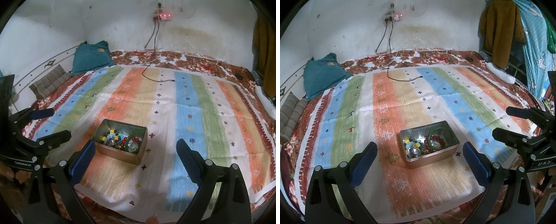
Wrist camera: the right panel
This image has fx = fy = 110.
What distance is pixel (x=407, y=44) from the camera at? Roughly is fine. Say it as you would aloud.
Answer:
Ninety-two centimetres
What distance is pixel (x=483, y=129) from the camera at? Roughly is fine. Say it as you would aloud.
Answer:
Thirty-seven centimetres
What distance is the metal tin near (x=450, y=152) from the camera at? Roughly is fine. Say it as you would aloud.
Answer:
Twenty-six centimetres
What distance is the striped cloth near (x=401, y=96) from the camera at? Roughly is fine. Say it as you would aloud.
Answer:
Forty-nine centimetres
